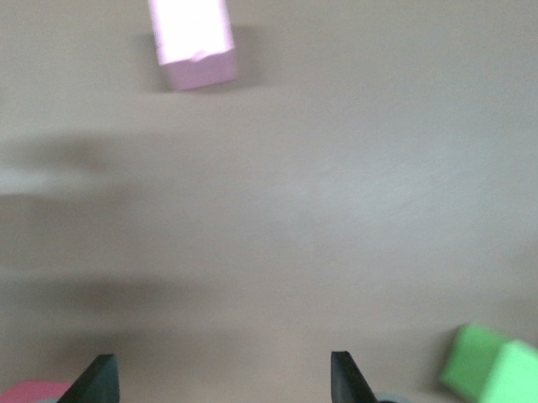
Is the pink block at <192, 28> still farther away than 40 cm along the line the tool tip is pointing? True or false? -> False.
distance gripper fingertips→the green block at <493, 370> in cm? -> Roughly 26.8 cm.
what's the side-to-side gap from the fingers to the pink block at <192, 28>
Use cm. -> 3.7 cm to the left.
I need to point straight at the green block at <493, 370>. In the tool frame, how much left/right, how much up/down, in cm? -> 22.0 cm to the right and 8.0 cm down.
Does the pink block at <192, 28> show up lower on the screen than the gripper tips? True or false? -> False.
